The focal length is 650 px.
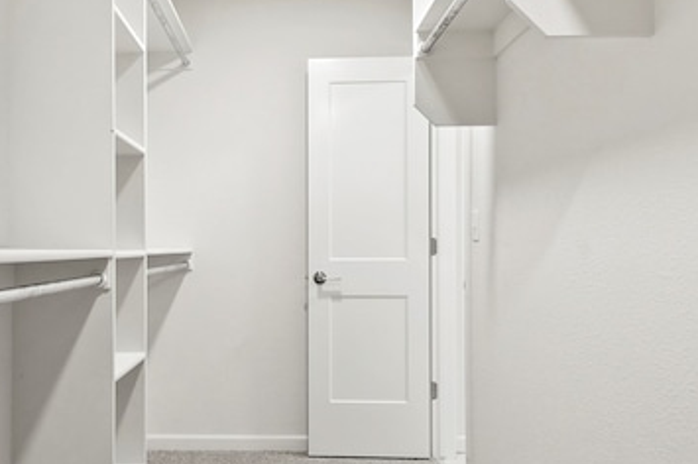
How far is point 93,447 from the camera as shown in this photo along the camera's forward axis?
1.65 metres

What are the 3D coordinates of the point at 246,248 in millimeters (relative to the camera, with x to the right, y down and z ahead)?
(-560, 92, 3453)

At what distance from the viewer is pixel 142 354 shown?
204cm

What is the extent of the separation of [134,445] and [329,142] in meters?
1.85

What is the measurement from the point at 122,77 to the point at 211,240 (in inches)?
55.7

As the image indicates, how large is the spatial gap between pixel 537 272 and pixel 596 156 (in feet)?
1.53

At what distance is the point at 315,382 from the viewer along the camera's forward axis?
3314mm

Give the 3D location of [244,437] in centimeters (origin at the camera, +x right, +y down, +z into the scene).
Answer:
(-57, 111, 339)

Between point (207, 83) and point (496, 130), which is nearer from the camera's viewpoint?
point (496, 130)

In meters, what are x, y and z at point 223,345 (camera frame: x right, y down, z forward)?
(-0.69, 0.61, 3.42)

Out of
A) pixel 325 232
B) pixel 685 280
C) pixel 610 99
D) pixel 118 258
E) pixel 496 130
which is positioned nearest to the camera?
pixel 685 280

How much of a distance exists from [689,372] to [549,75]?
0.90 meters

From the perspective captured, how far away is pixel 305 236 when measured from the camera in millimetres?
3486

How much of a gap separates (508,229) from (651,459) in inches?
38.5

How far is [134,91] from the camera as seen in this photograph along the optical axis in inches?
84.3

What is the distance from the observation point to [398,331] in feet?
11.0

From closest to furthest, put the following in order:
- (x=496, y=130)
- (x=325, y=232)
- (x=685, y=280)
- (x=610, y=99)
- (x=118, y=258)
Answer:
(x=685, y=280) → (x=610, y=99) → (x=118, y=258) → (x=496, y=130) → (x=325, y=232)

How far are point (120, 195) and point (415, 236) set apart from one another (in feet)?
5.52

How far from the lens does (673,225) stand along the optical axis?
1254 millimetres

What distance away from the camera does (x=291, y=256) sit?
348 centimetres

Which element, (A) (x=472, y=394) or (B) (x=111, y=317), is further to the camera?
(A) (x=472, y=394)

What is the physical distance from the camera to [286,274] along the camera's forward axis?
3470 mm

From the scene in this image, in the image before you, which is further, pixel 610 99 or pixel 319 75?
pixel 319 75
